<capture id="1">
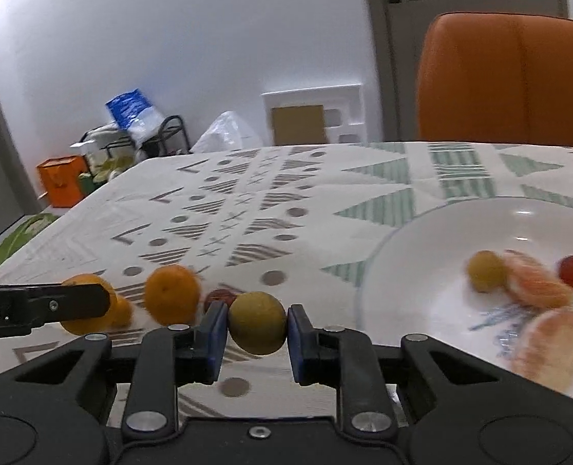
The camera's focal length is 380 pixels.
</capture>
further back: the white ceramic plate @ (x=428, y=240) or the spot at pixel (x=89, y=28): the spot at pixel (x=89, y=28)
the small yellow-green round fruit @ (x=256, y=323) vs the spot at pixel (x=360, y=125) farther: the spot at pixel (x=360, y=125)
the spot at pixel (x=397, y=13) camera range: 1.333 metres
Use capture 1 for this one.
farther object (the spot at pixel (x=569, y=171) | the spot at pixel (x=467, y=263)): the spot at pixel (x=569, y=171)
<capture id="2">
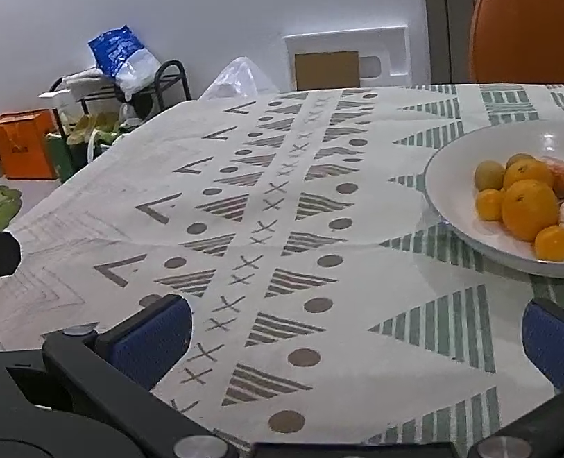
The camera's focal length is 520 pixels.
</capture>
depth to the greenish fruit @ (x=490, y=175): 0.382 metres
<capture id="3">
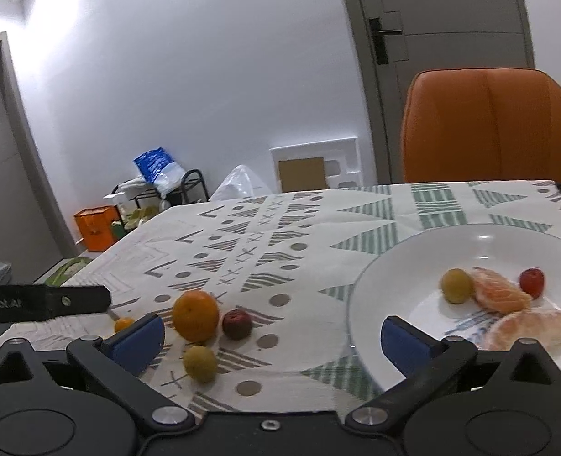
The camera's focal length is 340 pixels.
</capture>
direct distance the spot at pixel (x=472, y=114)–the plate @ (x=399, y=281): 0.553 metres
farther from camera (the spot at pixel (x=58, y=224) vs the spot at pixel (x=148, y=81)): the spot at pixel (x=58, y=224)
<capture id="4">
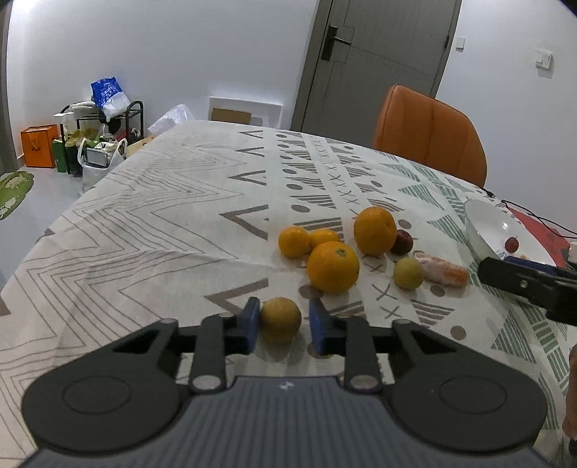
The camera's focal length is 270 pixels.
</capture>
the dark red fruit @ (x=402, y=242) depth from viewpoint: 0.240 metres
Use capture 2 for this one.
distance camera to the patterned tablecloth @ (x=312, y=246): 0.394 metres
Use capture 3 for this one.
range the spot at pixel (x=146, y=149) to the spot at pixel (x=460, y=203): 2.047 metres
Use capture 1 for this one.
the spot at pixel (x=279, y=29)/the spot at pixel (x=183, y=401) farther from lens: the spot at pixel (x=279, y=29)
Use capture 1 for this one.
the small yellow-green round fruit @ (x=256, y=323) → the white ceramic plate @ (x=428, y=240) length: 0.166 metres
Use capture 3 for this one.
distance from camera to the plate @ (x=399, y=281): 0.252 metres
